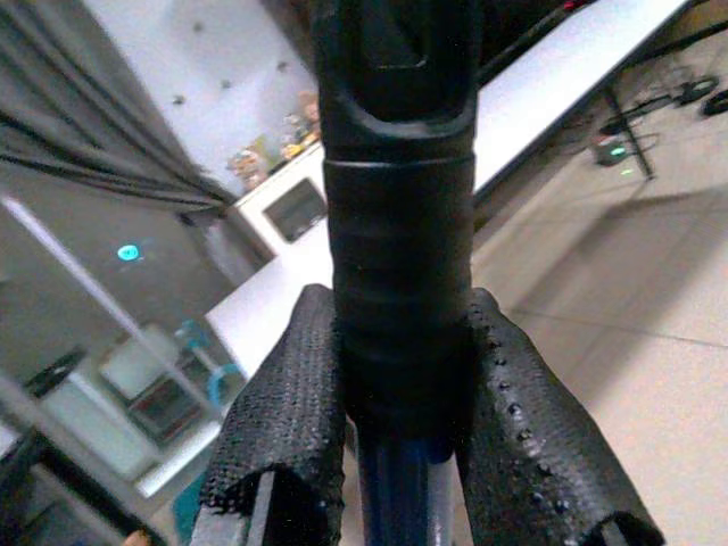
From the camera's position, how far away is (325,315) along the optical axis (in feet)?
0.261

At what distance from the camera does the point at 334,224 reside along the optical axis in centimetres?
6.7

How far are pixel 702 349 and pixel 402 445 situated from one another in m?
1.196

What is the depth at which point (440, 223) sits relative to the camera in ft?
0.207

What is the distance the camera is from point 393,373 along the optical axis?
0.072m

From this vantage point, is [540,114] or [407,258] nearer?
[407,258]

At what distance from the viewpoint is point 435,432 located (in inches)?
3.11

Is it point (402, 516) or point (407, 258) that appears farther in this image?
point (402, 516)

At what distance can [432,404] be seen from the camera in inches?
2.96

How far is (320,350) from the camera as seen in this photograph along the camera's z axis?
0.071m

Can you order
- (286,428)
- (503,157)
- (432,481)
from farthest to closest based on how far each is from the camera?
(503,157) > (432,481) > (286,428)

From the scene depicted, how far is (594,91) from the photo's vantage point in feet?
2.781

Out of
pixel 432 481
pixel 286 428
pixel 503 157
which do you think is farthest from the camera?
pixel 503 157

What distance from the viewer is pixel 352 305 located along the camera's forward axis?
7.0 cm

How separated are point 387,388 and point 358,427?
1.7 centimetres

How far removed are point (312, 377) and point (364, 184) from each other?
0.028 metres

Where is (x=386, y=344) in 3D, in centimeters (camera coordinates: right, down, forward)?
(0.3, 1.2, 7.0)

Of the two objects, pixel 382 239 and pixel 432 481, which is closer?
pixel 382 239

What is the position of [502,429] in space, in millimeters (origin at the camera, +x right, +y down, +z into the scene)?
(19, 22, 61)

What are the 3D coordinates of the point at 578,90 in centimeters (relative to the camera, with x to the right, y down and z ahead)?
(40.8, -33.6, 86.5)

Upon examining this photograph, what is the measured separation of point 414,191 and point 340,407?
1.25 inches

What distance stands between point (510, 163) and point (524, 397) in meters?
0.784
